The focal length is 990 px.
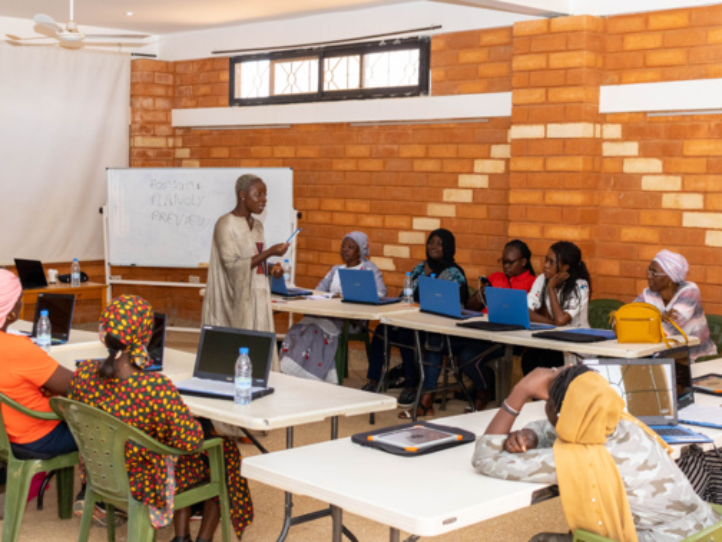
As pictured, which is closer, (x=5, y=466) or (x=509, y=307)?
(x=5, y=466)

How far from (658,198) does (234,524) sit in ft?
12.7

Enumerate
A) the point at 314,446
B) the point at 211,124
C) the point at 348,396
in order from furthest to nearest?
the point at 211,124 > the point at 348,396 > the point at 314,446

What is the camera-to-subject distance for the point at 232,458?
12.8 ft

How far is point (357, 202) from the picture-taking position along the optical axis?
27.9 ft

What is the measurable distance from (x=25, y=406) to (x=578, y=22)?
14.3 feet

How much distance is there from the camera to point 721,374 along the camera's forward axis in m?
4.53

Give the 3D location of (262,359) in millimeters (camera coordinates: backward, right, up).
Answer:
(-4025, -399, -359)

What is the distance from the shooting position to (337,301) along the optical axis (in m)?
6.85

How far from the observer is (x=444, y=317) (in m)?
6.23

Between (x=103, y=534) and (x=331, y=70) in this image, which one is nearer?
(x=103, y=534)

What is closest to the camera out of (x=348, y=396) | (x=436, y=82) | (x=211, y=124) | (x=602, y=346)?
(x=348, y=396)

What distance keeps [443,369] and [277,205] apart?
2727mm

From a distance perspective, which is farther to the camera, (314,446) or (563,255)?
(563,255)

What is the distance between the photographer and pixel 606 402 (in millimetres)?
2482

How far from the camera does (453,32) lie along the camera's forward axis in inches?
302

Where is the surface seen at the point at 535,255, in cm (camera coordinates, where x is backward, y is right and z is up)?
(-691, 122, 11)

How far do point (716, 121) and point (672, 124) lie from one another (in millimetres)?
301

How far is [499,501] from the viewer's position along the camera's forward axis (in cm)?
259

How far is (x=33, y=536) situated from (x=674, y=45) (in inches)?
187

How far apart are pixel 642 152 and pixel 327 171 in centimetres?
311

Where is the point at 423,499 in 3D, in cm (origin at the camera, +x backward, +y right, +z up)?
(-258, 16, -60)

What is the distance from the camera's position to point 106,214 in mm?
9209
